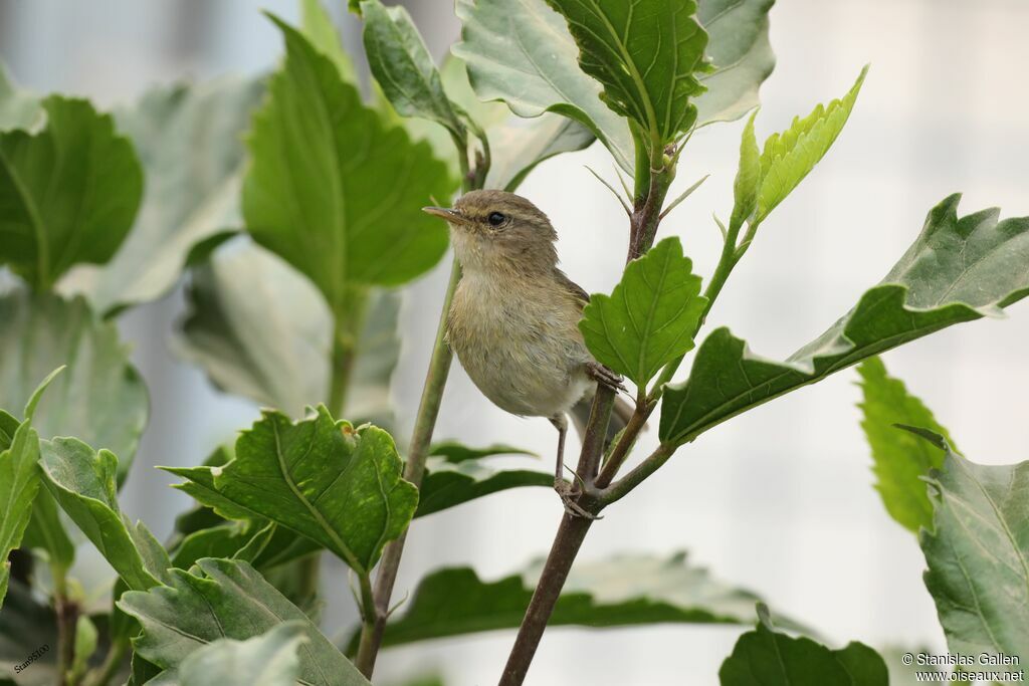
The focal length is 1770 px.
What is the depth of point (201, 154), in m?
0.411
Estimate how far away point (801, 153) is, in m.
0.275
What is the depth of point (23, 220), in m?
0.360
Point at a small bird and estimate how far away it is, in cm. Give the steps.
Position in the image: (522, 316)
Opposite edges: (475, 190), (584, 514)
Size in pixels = √((584 - 475)² + (514 - 190)²) = 342 px
Real size ≈ 7.6 cm
Distance = focal length × real size / size in pixels = 1770 × 7.6 / 342 = 39.3 cm
